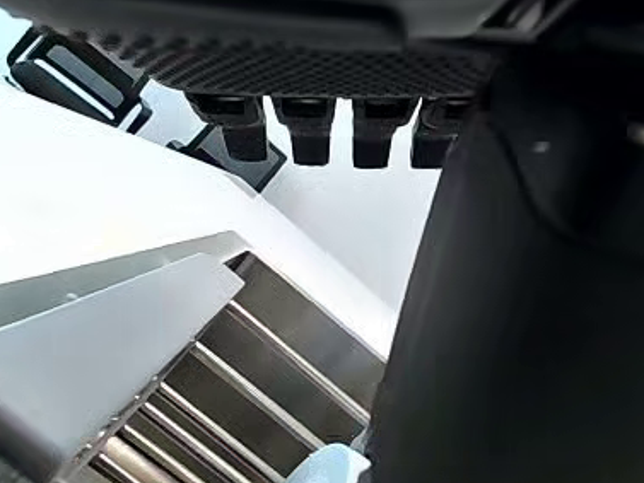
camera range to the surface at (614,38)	4.6 cm
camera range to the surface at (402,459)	6.6 cm
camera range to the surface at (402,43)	5.6 cm
